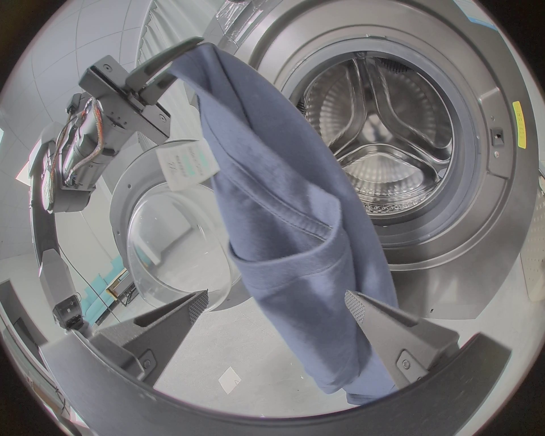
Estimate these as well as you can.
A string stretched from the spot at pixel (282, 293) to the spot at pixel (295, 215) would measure 5.7 cm.
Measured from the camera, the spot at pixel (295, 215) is 9.5 cm away.
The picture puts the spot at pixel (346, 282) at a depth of 10.7 cm.
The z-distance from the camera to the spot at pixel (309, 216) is 9.6 cm.
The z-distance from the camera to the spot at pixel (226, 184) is 8.6 cm.
